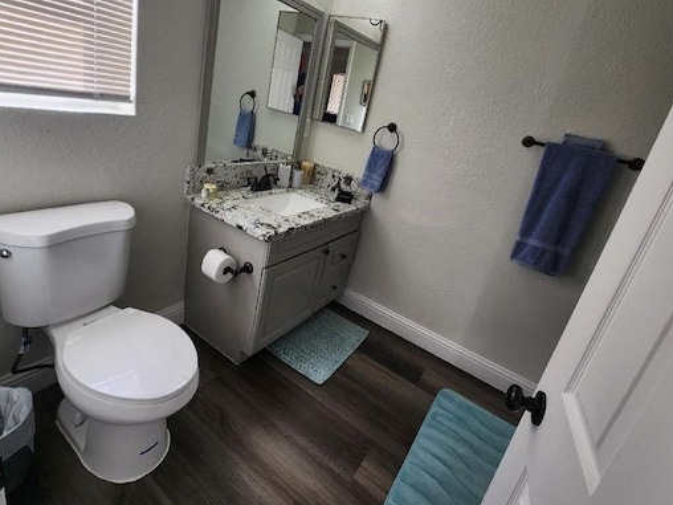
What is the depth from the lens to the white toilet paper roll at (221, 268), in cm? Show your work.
Opposite edges: (204, 255), (233, 276)
Actual span across the view ≈ 16.3 cm
Span in the image = √((233 - 204)² + (276 - 255)²) = 36 px
Focal length ≈ 350 px
Depth = focal length × actual span / span in the image = 350 × 16.3 / 36 = 158.5 cm
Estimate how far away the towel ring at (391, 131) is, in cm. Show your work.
Opposite edges: (391, 122), (391, 150)
Actual span across the view ≈ 16.9 cm
Span in the image = 150 - 122 = 28 px
Depth = focal length × actual span / span in the image = 350 × 16.9 / 28 = 211.2 cm
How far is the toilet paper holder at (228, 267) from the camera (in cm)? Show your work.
Opposite edges: (222, 268), (253, 268)
Actual span across the view ≈ 14.7 cm
Span in the image = 253 - 222 = 31 px
Depth = focal length × actual span / span in the image = 350 × 14.7 / 31 = 166.0 cm
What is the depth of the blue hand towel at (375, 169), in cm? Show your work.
Opposite edges: (384, 147), (369, 192)
Actual span across the view ≈ 29.2 cm
Span in the image = √((384 - 369)² + (192 - 147)²) = 47 px
Depth = focal length × actual span / span in the image = 350 × 29.2 / 47 = 217.4 cm
